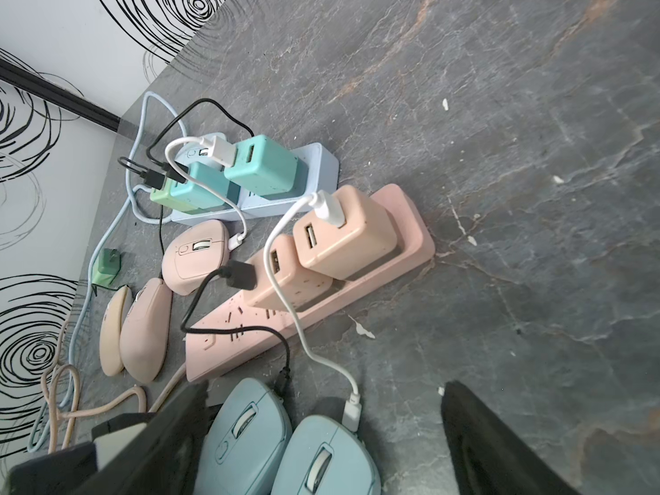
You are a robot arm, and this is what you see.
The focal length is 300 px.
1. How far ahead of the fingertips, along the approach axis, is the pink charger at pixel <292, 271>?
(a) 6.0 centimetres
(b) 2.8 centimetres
(a) 6.0 centimetres
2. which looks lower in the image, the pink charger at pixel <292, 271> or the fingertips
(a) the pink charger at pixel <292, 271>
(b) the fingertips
(b) the fingertips
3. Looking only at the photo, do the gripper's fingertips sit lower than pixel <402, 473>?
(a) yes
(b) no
(b) no
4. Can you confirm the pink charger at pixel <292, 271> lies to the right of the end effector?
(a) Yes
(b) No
(b) No
